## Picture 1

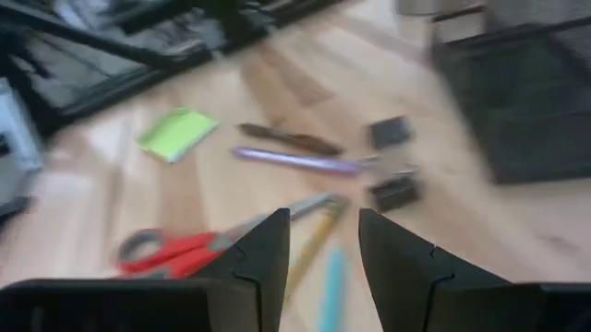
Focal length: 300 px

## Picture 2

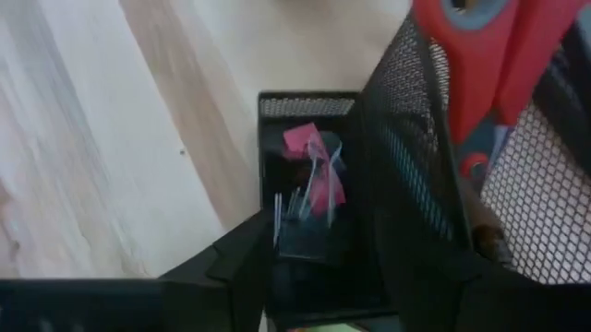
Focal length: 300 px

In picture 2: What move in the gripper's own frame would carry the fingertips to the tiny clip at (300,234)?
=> left: 0.3 in, then down: 1.3 in, then forward: 1.7 in
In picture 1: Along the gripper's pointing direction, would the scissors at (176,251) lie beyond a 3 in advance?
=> yes
